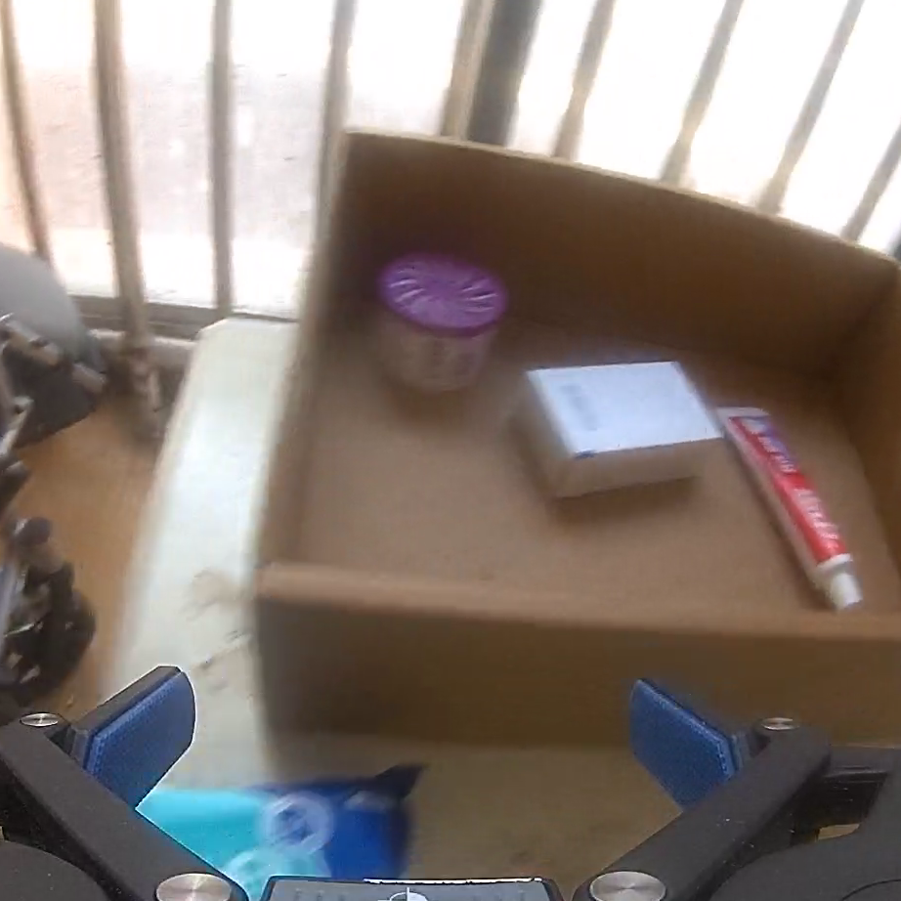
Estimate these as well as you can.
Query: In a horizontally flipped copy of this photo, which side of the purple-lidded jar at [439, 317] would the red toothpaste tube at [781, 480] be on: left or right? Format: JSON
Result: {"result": "left"}
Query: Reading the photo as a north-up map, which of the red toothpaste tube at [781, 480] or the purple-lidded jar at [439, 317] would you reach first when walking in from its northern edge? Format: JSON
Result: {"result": "the purple-lidded jar"}
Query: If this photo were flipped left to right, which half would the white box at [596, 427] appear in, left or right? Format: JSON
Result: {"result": "left"}
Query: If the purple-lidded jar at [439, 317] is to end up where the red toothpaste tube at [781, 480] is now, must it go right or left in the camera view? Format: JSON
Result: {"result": "right"}
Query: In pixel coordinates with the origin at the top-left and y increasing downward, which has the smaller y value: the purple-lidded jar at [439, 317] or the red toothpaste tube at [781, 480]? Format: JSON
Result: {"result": "the purple-lidded jar"}
